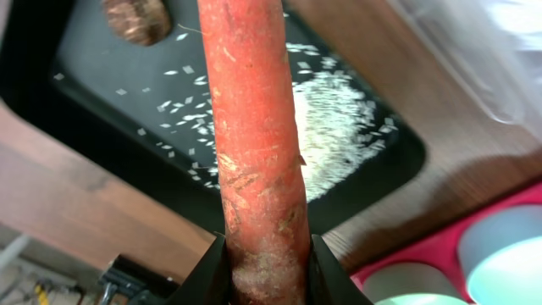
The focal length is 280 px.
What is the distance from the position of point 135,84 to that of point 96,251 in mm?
267

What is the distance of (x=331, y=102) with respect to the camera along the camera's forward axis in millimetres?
216

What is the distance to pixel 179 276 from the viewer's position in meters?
0.38

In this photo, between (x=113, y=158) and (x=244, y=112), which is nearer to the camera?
(x=244, y=112)

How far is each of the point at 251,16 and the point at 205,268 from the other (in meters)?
0.06

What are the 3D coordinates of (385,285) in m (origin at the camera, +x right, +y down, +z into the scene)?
(0.122, 0.141, 0.292)

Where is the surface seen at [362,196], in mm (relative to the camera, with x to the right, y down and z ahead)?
(85, 39, 254)

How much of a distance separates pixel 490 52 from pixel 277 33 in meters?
0.19

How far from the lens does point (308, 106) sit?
0.22 meters

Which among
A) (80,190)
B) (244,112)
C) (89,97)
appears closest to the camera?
(244,112)

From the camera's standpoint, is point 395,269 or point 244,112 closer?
point 244,112

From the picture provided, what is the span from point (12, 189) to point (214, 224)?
0.787ft

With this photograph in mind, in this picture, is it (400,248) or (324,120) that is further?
(400,248)

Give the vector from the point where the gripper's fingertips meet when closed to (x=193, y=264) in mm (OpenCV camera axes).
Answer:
(-102, 114, 268)

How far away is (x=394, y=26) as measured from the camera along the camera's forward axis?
0.19m

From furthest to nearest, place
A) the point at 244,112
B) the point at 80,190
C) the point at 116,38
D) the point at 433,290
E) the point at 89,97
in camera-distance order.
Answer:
1. the point at 80,190
2. the point at 433,290
3. the point at 89,97
4. the point at 116,38
5. the point at 244,112

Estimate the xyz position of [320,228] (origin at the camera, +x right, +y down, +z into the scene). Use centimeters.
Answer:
(4.9, 7.4, 27.2)

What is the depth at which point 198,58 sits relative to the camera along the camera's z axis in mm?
207

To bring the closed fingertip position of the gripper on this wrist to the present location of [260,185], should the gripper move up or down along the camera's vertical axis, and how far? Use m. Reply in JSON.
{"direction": "up", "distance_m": 0.025}

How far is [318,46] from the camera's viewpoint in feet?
0.64

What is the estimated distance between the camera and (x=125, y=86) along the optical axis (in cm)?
22.5

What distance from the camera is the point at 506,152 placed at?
0.759 feet

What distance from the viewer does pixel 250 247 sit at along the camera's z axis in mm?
72

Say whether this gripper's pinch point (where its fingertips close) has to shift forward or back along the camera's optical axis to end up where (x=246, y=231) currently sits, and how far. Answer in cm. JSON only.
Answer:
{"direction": "back", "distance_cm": 2.4}

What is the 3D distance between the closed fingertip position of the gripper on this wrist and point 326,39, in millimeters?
156

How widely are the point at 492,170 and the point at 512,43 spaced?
0.11 m

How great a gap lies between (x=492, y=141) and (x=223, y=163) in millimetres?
251
